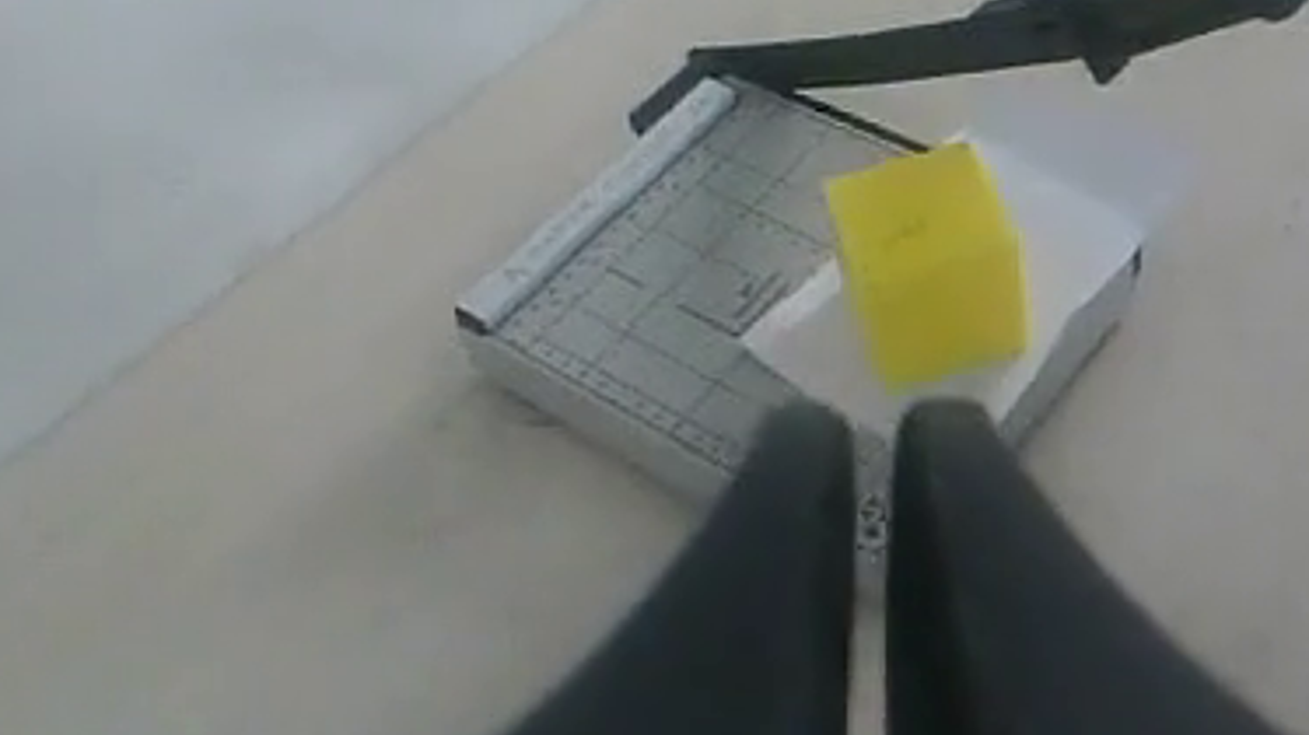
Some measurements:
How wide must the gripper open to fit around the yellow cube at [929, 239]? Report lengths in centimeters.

6.5 centimeters

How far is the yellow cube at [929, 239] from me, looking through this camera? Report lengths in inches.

24.7 inches

